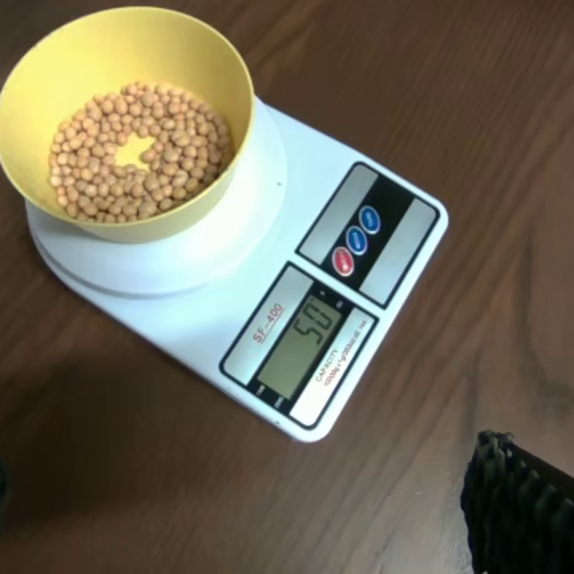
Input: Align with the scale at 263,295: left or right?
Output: Right
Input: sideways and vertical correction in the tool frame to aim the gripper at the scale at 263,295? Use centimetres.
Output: Right 1 centimetre and down 5 centimetres
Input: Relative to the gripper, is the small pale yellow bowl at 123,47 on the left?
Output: Yes
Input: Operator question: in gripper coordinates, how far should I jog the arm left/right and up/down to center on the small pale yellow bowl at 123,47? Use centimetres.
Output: Left 6 centimetres and up 7 centimetres
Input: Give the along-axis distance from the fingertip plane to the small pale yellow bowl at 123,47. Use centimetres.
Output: ~22 centimetres
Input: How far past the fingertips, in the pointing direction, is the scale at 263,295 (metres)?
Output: ~0.16 metres
